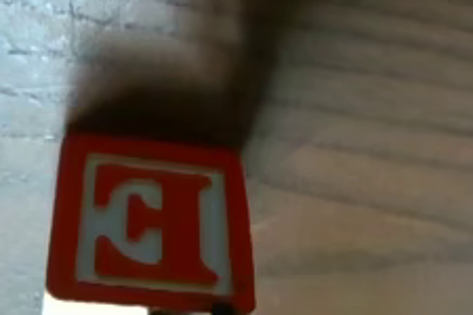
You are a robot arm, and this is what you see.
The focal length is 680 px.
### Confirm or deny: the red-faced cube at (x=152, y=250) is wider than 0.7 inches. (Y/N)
Y

